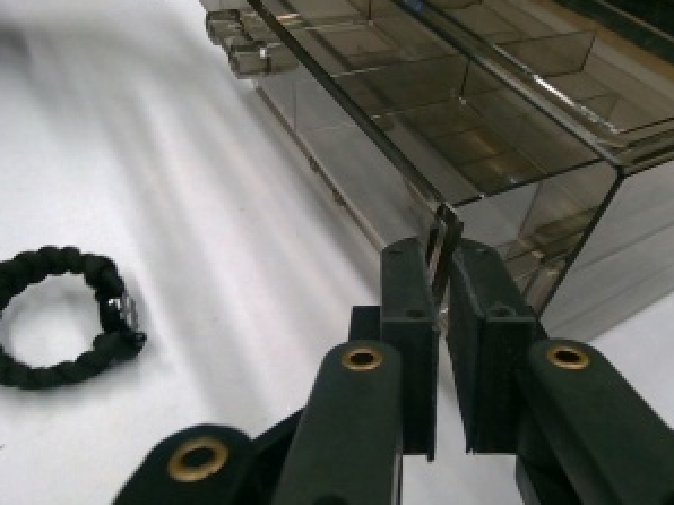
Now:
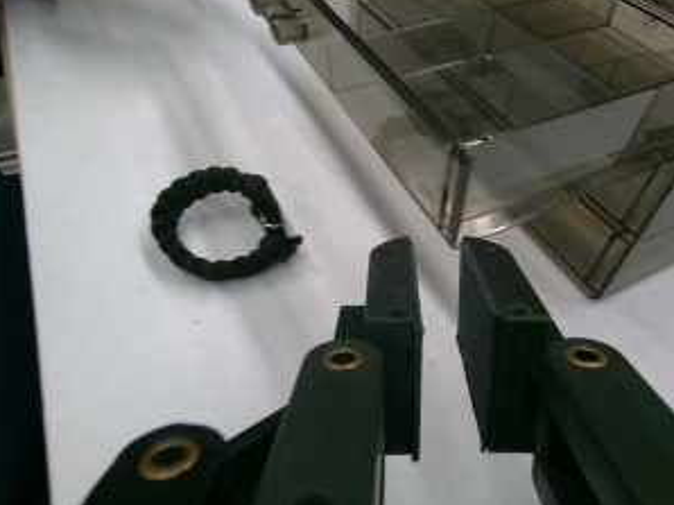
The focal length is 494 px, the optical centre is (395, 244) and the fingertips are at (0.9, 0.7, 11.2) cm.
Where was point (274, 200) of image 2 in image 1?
[122, 285]
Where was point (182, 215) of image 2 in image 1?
[14, 301]
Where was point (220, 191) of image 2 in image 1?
[61, 272]
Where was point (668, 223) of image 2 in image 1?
[562, 317]
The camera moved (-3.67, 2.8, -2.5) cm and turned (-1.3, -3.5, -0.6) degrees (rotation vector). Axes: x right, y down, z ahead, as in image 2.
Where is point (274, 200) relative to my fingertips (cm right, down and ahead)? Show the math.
Same point in image 1: (122, 285)
Lens distortion: small
Corrected for the turn = (122, 285) rotated by (1.3, 3.5, 0.6) degrees = (160, 270)
Shift in x = 160 − 274 = -114 px
Pixels from centre = 160 − 395 = -235 px
Depth = (focal length × move right − pixels from centre × move ahead) / shift = (494 × (-3.67) − (-235) × (-2.5)) / (-114) = (-1812.98 − 587.5) / (-114) = -2400.48 / (-114) = 21.1 cm
Right of the camera = (x − centre x) × depth / focal length = (274 − 395) × 21.1 / 494 = -5.2 cm
Down from the camera = (y − centre y) × depth / focal length = (200 − 244) × 21.1 / 494 = -1.9 cm
Offset = (right, down, depth) − fingertips = (-5.2, -1.9, 21.1) − (0.9, 0.7, 11.2) = (-6.1, -2.6, 9.9) cm
Between the fingers? no
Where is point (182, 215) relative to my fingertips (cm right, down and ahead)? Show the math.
Same point in image 1: (14, 301)
Lens distortion: small
Corrected for the turn = (14, 301) rotated by (1.3, 3.5, 0.6) degrees = (60, 284)
Shift in x = 60 − 182 = -122 px
Pixels from centre = 60 − 395 = -335 px
Depth = (focal length × move right − pixels from centre × move ahead) / shift = (494 × (-3.67) − (-335) × (-2.5)) / (-122) = (-1812.98 − 837.5) / (-122) = -2650.48 / (-122) = 21.7 cm
Right of the camera = (x − centre x) × depth / focal length = (182 − 395) × 21.7 / 494 = -9.4 cm
Down from the camera = (y − centre y) × depth / focal length = (215 − 244) × 21.7 / 494 = -1.3 cm
Offset = (right, down, depth) − fingertips = (-9.4, -1.3, 21.7) − (0.9, 0.7, 11.2) = (-10.3, -2.0, 10.5) cm
Between the fingers? no
